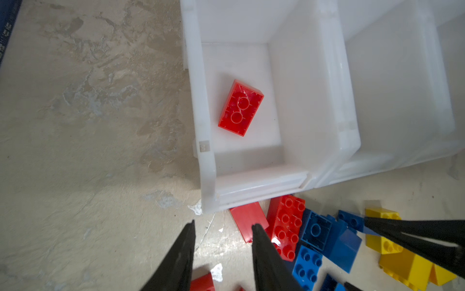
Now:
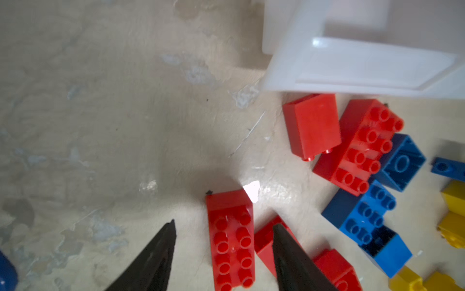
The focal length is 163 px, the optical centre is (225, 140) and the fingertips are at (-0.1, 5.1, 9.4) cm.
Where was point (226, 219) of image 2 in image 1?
out of view
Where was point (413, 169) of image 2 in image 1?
[326, 231]
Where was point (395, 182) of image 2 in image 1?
[314, 245]
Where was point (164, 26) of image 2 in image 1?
[143, 179]
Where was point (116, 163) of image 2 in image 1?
[115, 276]
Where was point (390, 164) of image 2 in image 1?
[306, 233]
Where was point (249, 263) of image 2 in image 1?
out of view
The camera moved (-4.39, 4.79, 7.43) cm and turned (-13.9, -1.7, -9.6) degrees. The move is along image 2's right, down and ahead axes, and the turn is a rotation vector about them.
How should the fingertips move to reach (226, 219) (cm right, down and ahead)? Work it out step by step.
In image 1: out of view, so can't triangulate
Depth ≈ 10.8 cm
Right of the camera ≈ 0.1 cm
Down from the camera ≈ 4.9 cm
Offset = (right, down, depth) − fingertips = (0.1, 4.9, 10.8) − (-0.1, 5.1, 9.4) = (0.2, -0.2, 1.4) cm
If I closed now, would that point be between the fingertips? maybe
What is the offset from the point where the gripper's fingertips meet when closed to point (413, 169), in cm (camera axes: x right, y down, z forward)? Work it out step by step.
In image 1: (326, 231)
Lens distortion: small
Corrected for the turn = (326, 231) rotated by (13.9, 1.7, 9.6) degrees = (309, 200)
Parallax in x = 309 − 413 = -104 px
Pixels from centre = 309 − 225 = 84 px
Depth = (focal length × move right − pixels from centre × move ahead) ÷ parallax = (163 × (-4.39) − 84 × 7.43) ÷ (-104) = (-715.57 − 624.12) ÷ (-104) = -1339.69 ÷ (-104) = 12.9 cm
Right of the camera ≈ 15.0 cm
Down from the camera ≈ 2.1 cm
Offset = (right, down, depth) − fingertips = (15.0, 2.1, 12.9) − (-0.1, 5.1, 9.4) = (15.1, -3.0, 3.5) cm
If I closed now, would that point be between the fingertips? no
